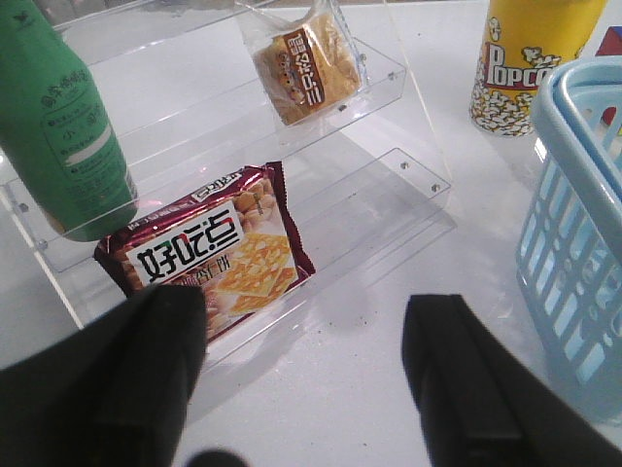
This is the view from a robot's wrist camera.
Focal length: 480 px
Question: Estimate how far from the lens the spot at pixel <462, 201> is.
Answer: The spot at pixel <462, 201> sits about 50.9 cm away.

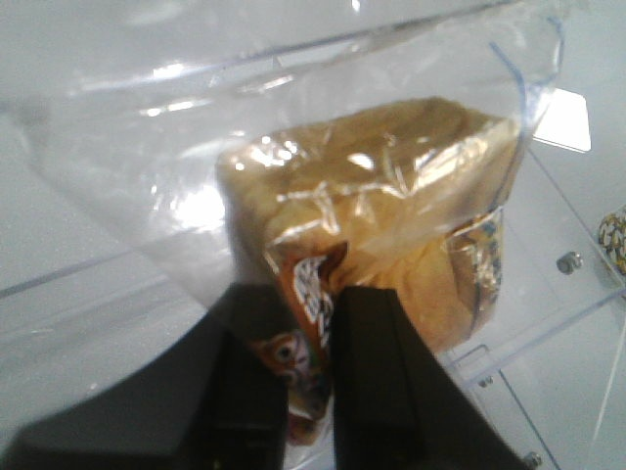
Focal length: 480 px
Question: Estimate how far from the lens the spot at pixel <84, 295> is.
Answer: The spot at pixel <84, 295> sits about 24.7 cm away.

